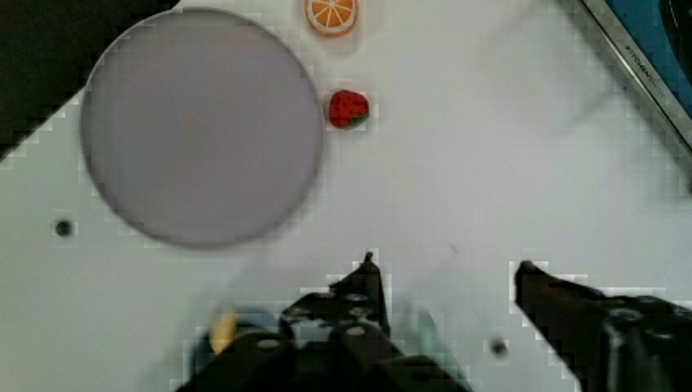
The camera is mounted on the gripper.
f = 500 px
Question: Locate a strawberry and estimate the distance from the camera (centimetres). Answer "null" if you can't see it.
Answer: column 348, row 108, 53.6 cm

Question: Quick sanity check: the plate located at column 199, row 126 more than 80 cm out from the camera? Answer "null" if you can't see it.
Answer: nope

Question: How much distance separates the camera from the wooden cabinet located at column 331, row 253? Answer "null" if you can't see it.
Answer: null

